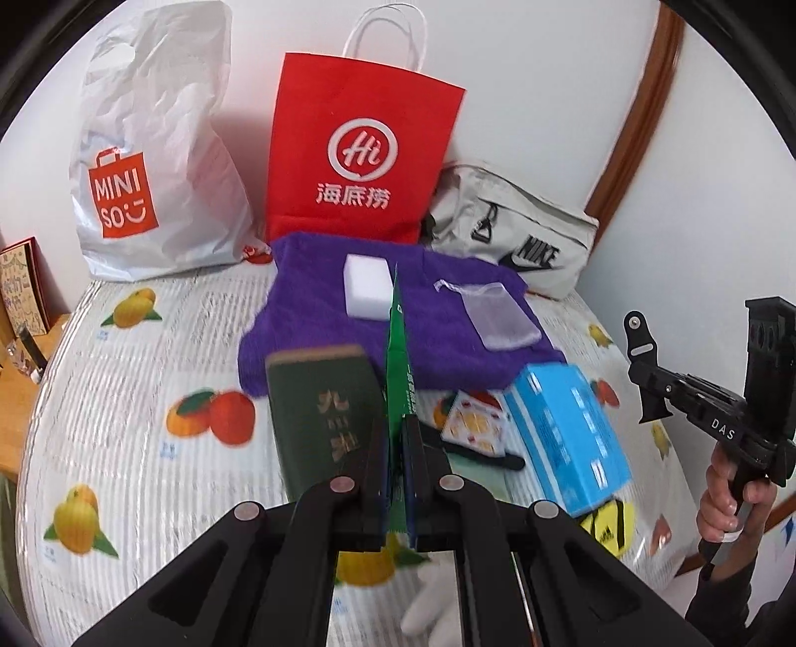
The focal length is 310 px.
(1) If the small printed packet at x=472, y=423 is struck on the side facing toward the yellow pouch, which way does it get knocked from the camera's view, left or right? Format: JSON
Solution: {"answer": "left"}
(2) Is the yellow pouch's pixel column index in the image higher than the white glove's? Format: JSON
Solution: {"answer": "yes"}
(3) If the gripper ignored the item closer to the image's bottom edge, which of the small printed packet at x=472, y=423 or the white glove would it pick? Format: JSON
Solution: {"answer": "the small printed packet"}
